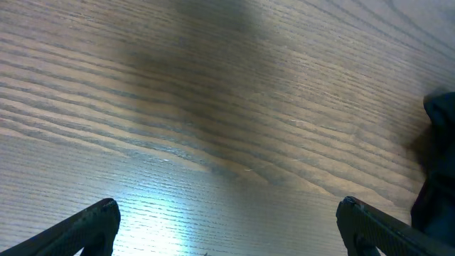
Say how far the tool tip is from the garment at (434, 208). (Unit: centimetres) Answer in a sentence. The fingertips are 30.9 centimeters from the garment at (434, 208).
